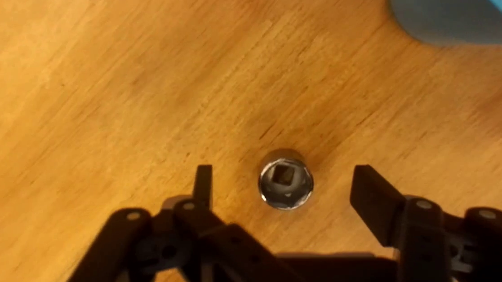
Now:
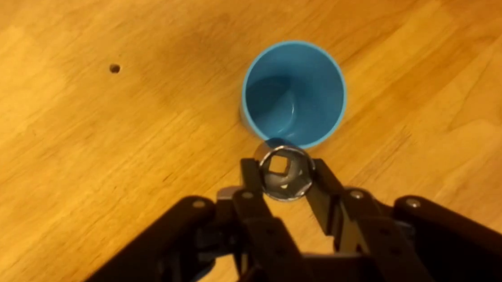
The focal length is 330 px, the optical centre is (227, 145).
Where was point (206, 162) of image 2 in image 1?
[330, 101]
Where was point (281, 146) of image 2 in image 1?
moved
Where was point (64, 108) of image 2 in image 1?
[95, 39]
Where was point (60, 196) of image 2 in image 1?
[114, 172]
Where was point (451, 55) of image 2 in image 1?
out of view
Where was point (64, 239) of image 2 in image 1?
hidden
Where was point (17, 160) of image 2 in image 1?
[48, 126]
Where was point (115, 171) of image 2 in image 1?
[184, 129]
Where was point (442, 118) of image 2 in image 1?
out of view
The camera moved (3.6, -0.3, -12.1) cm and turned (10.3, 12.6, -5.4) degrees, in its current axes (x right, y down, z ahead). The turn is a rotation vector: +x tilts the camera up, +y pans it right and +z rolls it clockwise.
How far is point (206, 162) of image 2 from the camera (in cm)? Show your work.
Match in image 1: (330, 101)
Lens distortion: small
Without the rotation = (330, 101) rotated by (-10.3, -12.6, 5.4) degrees = (255, 167)
Parallax in x = 255 − 206 = 49 px
Pixels from centre = 255 − 227 = 28 px
Depth = (focal length × move right − pixels from centre × move ahead) ÷ parallax = (330 × 3.6 − 28 × (-12.1)) ÷ 49 = (1188 − (-338.8)) ÷ 49 = 1526.8 ÷ 49 = 31.2 cm
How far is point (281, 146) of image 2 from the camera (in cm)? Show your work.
Match in image 1: it moved, so can't triangulate
Depth ≈ 16.3 cm
